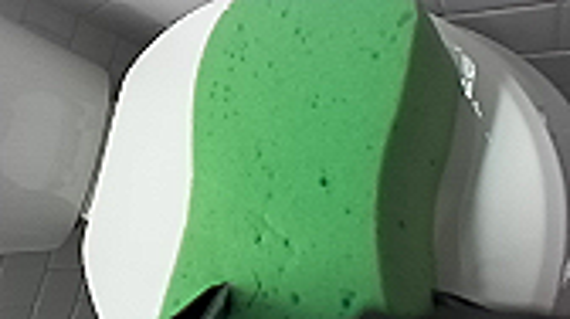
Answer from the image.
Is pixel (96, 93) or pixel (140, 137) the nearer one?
pixel (140, 137)
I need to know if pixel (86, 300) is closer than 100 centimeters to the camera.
yes
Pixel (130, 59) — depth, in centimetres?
approximately 63.6 centimeters
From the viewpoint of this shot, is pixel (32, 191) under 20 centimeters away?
no
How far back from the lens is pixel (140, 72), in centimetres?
approximately 35.9 centimeters
